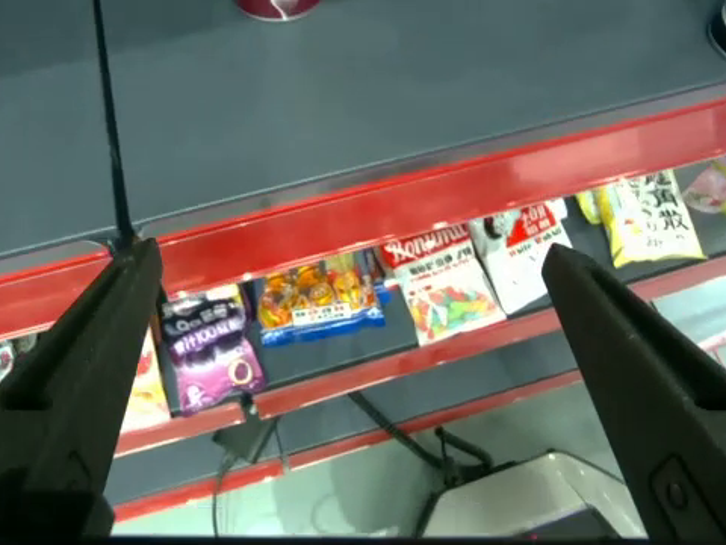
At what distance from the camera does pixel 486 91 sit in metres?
0.301

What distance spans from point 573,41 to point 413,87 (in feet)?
0.361

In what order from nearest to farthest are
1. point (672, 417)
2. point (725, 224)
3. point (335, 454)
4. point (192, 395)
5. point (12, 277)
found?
1. point (672, 417)
2. point (12, 277)
3. point (192, 395)
4. point (725, 224)
5. point (335, 454)

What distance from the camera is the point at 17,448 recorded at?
6.4 cm

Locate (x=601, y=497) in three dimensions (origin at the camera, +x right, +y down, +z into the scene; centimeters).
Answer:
(49.6, 47.1, 106.6)

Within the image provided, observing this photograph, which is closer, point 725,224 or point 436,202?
point 436,202

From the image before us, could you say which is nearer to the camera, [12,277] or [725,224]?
[12,277]

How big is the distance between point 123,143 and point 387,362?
1.531 ft

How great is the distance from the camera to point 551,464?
109.2 cm

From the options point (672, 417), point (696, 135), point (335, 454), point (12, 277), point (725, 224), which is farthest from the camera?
point (335, 454)

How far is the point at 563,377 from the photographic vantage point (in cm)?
108.8

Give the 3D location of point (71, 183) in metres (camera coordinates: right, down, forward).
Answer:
(-0.162, -0.049, 0.260)

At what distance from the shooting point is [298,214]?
26.6 centimetres

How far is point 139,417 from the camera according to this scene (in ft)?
1.971

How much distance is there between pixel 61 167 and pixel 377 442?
2.885 feet

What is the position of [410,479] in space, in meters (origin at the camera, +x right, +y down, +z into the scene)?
(0.101, 0.446, 1.063)

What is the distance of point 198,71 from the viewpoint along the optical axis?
0.302 meters

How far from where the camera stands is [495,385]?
3.464ft

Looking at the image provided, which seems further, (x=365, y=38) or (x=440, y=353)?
(x=440, y=353)

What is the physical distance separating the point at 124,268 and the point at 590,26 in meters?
0.339

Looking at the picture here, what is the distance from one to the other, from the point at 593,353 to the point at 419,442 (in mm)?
1014

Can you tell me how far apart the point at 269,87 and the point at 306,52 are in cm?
3.7

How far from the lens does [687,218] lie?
75.2 centimetres
